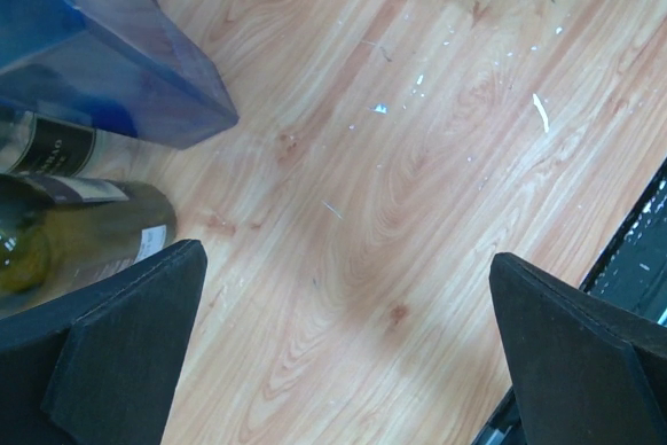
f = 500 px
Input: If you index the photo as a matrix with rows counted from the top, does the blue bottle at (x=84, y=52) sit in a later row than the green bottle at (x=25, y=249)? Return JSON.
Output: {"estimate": "no"}
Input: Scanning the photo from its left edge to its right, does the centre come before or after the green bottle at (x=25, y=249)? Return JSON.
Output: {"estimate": "after"}
